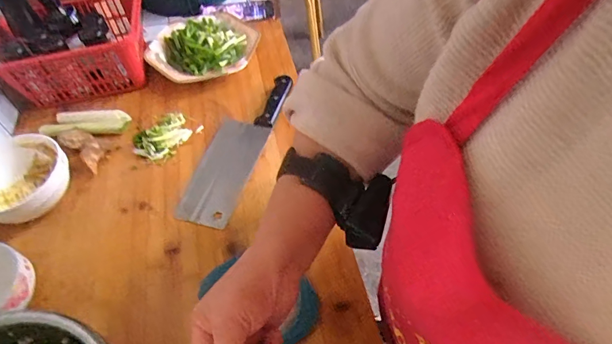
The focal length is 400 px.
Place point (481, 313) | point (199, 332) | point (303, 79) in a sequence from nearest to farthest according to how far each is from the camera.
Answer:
1. point (481, 313)
2. point (199, 332)
3. point (303, 79)

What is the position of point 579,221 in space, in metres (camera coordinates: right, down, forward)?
(0.130, 0.024, 0.188)

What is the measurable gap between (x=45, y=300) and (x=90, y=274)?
5.6 cm

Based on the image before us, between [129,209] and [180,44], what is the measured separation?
1.130ft

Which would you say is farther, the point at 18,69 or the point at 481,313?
the point at 18,69

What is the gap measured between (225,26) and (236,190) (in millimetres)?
399

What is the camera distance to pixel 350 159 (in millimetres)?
354

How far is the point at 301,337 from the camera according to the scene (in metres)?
0.438

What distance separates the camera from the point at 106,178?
0.588m

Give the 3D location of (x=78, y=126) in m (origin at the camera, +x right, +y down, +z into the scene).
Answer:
(-0.376, -0.076, 0.654)

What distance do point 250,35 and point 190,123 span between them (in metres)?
0.235

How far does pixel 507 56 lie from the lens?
0.661 feet

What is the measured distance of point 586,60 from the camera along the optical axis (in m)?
0.177

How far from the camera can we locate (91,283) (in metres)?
0.498

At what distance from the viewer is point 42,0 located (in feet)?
2.068

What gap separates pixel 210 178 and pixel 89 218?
0.575 ft

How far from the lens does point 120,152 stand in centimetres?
62.3

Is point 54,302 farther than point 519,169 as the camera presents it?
Yes

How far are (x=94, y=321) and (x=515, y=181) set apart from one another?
476mm

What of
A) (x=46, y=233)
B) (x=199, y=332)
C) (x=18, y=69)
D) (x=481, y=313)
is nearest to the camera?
(x=481, y=313)

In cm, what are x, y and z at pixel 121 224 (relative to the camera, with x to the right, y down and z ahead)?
(-25.5, 7.2, 54.5)

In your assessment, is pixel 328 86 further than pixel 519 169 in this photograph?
Yes

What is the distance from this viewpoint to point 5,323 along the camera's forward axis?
37.2 cm
